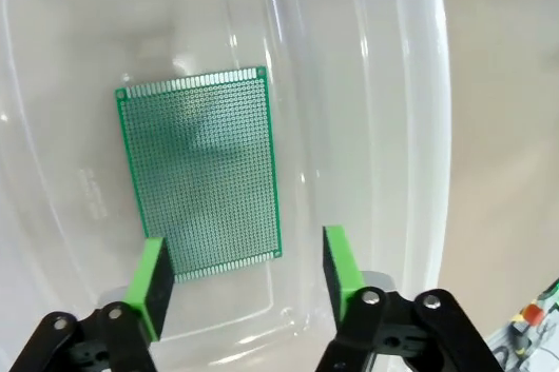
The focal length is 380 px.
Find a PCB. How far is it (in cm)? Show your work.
Location: (199, 172)
Opposite edges: (134, 187), (274, 163)
Apparent size = √((274 - 134)² + (187 - 163)²) = 142 px
True size ≈ 8.1 cm
Distance = focal length · true size / apparent size = 380 · 8.1 / 142 = 21.7 cm
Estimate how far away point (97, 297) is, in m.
0.216
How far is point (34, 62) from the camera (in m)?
0.176
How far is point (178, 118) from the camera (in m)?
0.202
